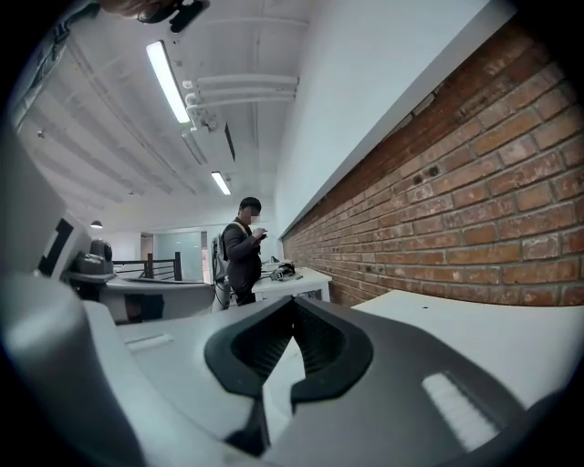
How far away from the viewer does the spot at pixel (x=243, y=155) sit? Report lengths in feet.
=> 8.4
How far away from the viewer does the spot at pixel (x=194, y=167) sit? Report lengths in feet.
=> 8.9
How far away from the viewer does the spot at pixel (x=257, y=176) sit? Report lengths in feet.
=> 11.1
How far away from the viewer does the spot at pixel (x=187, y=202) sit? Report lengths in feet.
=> 12.3
